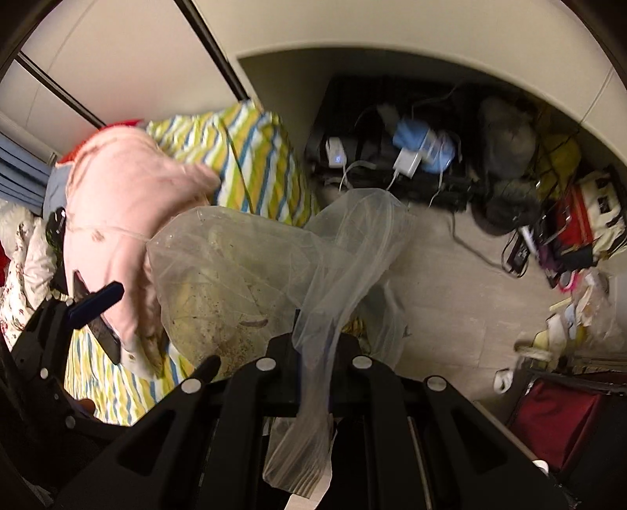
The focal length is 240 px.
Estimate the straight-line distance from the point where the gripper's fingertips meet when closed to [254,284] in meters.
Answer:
0.043

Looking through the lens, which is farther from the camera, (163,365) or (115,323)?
(163,365)

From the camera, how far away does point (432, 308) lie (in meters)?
0.667

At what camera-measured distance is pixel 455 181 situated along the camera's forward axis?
542mm

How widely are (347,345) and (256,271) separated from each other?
0.076m

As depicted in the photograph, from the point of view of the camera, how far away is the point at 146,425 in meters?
0.044

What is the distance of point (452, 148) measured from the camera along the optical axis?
53.7 cm

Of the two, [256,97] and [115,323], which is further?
[256,97]

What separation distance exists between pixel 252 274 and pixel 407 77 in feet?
3.272

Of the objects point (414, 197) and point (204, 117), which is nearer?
point (204, 117)

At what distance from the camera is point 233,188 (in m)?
0.383

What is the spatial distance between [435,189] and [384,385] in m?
0.663

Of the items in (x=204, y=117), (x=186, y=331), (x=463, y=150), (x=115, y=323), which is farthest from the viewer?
(x=463, y=150)

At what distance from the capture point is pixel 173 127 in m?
0.489

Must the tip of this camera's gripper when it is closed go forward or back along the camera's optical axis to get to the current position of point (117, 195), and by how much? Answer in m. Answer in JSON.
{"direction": "forward", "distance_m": 0.129}

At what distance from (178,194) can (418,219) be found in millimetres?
708

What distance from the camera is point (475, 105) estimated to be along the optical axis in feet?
1.879

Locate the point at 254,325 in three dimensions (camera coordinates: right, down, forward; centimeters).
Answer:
(-3.4, 3.9, 13.7)

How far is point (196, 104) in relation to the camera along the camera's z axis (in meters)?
0.463

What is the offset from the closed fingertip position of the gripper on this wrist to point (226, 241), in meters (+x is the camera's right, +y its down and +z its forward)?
(-0.054, -0.048, 0.016)

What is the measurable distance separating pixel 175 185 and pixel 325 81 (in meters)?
0.744

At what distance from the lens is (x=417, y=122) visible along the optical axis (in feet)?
1.573

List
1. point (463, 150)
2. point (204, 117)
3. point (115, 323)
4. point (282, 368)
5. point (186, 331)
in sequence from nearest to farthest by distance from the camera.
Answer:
point (282, 368)
point (186, 331)
point (115, 323)
point (204, 117)
point (463, 150)

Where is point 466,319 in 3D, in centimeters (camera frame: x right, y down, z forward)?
(49.5, 19.1, 63.3)

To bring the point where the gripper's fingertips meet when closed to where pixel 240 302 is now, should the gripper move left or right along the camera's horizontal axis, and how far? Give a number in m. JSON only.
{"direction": "left", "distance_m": 0.043}

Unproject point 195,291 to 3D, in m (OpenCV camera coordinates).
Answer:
(-0.067, 0.019, 0.127)

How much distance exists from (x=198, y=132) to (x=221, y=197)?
225 mm
